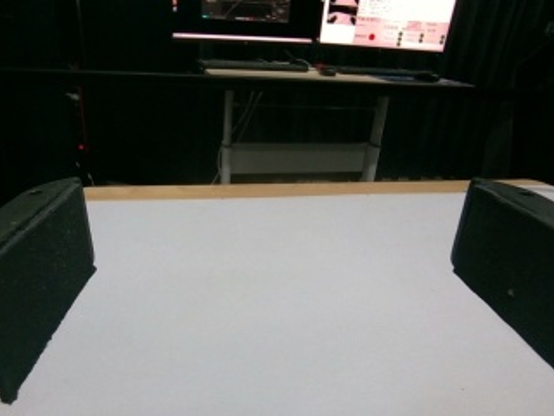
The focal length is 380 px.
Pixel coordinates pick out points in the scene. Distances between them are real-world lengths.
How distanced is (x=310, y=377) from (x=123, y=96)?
1939 millimetres

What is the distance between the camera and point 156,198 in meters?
0.494

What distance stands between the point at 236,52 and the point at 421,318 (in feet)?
5.533

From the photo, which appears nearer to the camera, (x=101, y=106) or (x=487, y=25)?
(x=101, y=106)

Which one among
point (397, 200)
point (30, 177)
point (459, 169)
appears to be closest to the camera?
point (397, 200)

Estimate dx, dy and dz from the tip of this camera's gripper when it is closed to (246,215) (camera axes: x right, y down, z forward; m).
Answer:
(-0.037, 0.007, 0.336)

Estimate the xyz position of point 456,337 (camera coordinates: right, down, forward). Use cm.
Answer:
(13.0, 9.5, 28.6)

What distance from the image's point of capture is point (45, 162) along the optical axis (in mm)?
1357

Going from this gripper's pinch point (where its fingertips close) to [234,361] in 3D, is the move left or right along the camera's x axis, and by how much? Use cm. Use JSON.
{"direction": "left", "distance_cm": 2.8}

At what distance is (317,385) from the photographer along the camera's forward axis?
23.1 cm

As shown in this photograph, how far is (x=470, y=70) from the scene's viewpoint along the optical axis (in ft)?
7.255

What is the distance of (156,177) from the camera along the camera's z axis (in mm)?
2006

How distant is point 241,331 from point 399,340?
0.113m

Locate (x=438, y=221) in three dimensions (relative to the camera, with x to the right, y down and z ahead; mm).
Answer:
(198, 16, 482)

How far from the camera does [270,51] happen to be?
1.735 m

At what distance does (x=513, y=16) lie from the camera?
2.108 m

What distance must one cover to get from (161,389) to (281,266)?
164mm

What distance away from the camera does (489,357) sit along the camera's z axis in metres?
0.270

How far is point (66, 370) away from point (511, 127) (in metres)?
1.580

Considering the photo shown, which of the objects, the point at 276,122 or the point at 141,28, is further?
the point at 276,122

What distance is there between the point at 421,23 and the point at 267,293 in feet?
5.801

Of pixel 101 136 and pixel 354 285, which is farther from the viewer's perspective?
pixel 101 136

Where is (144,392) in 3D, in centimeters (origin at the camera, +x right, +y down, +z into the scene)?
(-7.7, 10.8, 21.2)

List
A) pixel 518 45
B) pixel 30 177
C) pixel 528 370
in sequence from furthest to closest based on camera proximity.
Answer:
1. pixel 518 45
2. pixel 30 177
3. pixel 528 370

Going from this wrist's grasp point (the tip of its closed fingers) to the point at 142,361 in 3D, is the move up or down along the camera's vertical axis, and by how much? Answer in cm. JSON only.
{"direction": "down", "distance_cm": 9.6}

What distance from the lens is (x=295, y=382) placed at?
0.762 ft

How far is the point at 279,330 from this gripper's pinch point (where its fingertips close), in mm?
183
